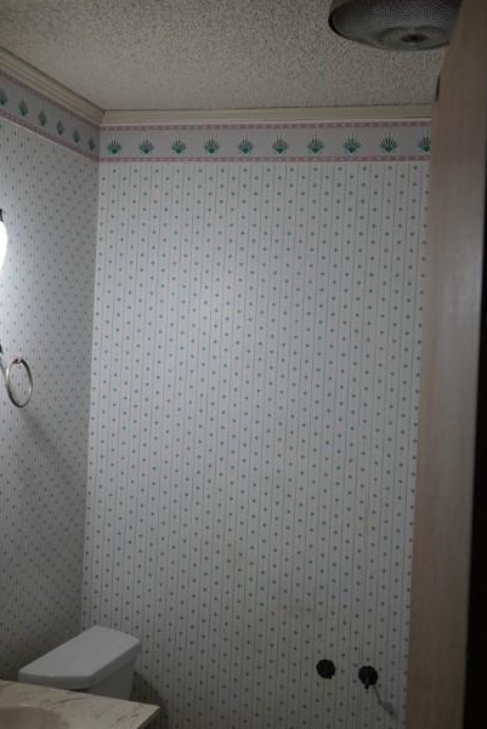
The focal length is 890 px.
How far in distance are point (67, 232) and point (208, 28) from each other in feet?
3.09

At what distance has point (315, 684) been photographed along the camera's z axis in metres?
2.87

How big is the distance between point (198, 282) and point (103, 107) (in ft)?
2.19

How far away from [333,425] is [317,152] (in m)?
0.88

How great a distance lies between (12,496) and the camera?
2.57 meters

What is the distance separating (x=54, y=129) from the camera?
2723mm

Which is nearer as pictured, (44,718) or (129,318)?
(44,718)

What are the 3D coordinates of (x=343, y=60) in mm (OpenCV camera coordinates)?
(261, -798, 2333)

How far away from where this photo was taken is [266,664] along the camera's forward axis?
291cm

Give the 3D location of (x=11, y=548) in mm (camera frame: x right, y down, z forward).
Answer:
(-675, 537, 2571)

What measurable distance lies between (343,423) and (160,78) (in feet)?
3.92

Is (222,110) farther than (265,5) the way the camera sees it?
Yes

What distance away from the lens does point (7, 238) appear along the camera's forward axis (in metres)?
2.44

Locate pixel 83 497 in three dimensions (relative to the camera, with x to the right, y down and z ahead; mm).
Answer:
(-551, 459, 3045)

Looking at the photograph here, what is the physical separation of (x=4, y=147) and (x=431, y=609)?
191cm

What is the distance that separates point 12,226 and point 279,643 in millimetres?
1567

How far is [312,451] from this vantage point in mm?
2874

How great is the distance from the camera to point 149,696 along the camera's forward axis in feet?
9.89

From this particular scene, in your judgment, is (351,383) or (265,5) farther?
(351,383)

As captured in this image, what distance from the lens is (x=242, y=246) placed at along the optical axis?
2925 mm

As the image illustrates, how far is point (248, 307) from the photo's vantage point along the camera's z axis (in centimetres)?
292
